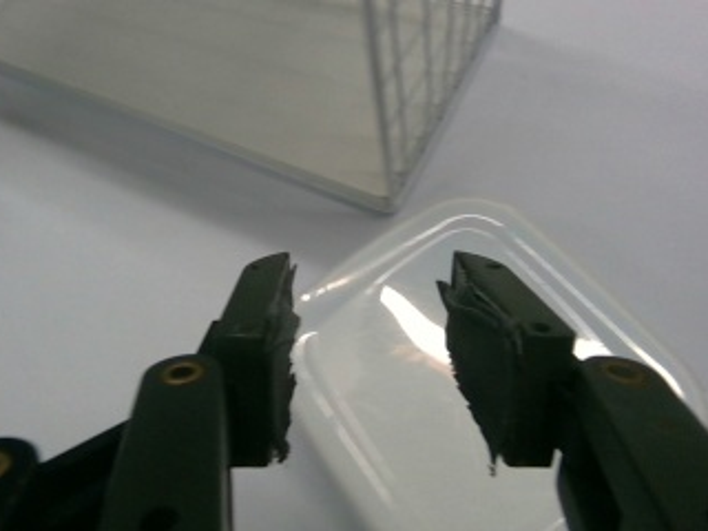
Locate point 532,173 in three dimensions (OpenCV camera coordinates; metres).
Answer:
(0.096, -0.050, 0.264)

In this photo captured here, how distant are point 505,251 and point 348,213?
8.6cm

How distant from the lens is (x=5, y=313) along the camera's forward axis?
0.279m

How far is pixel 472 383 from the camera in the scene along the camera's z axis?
0.303 feet

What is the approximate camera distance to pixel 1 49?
36.0 cm

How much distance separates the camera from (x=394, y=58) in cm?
28.9

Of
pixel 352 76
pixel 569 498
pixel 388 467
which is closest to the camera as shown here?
pixel 569 498

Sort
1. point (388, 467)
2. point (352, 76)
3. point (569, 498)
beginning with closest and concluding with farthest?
point (569, 498), point (388, 467), point (352, 76)

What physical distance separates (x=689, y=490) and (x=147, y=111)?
0.333 meters

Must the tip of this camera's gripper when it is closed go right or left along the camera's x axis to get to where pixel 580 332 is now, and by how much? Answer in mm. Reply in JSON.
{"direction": "right", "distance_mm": 102}

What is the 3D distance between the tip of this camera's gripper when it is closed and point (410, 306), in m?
0.136

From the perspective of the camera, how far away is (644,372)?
0.234 ft

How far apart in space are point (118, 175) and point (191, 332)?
129 mm

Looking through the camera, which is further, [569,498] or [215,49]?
[215,49]

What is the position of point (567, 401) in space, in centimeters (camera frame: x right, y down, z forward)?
(3.2, 2.1, 7.4)

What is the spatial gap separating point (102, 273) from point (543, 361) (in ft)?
0.899

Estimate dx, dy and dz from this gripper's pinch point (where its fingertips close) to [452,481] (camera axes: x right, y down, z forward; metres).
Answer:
(0.039, 0.088, 0.099)

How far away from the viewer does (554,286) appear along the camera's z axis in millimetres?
240

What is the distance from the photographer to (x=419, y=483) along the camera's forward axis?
213mm

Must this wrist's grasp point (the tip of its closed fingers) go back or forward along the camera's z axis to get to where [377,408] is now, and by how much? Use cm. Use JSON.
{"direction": "forward", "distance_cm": 11.5}

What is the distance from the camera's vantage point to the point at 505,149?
27.3cm

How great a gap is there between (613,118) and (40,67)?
0.388 metres

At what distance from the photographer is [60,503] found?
2.34 inches

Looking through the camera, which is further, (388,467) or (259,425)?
(388,467)

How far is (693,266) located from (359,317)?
161 millimetres

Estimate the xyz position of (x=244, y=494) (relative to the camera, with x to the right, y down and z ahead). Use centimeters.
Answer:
(-5.1, 10.6, 22.0)
